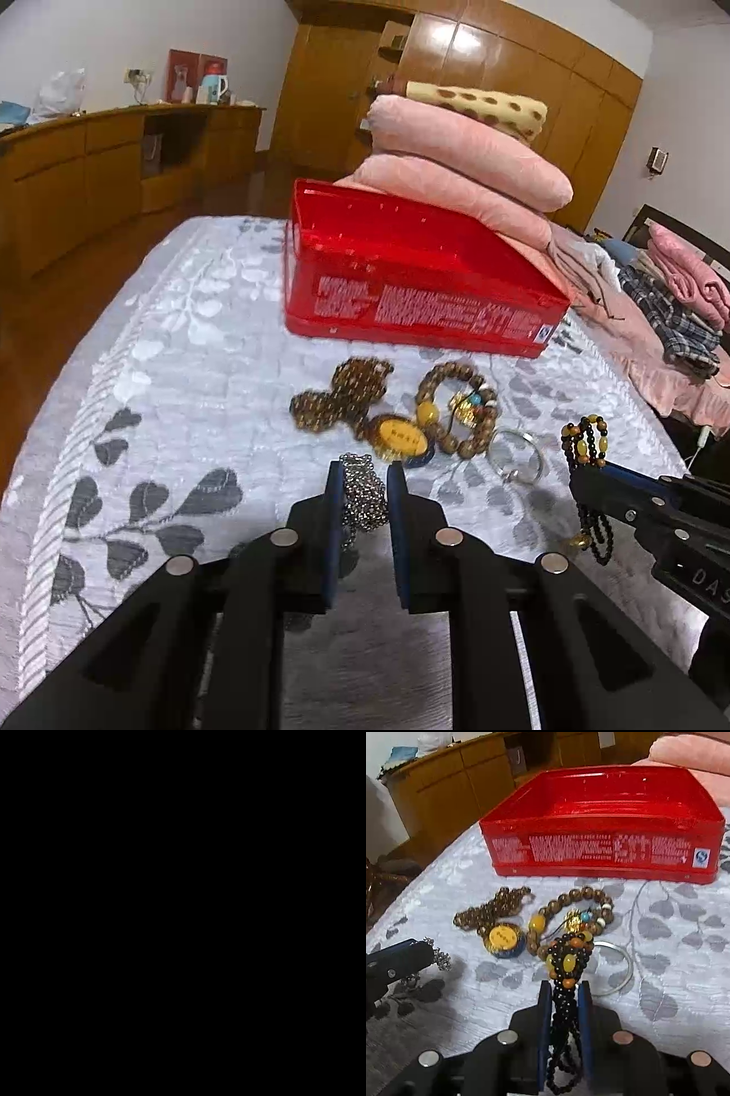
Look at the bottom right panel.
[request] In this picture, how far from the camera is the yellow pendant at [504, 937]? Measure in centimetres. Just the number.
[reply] 20.6
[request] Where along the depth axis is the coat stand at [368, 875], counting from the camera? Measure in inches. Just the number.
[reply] 50.1
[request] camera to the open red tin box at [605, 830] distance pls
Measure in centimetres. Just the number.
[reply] 21.1
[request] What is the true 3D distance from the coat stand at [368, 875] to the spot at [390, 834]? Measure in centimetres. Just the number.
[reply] 45.9
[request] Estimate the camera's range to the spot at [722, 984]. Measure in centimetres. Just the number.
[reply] 14.0
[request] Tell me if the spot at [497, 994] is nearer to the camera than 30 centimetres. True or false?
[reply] True
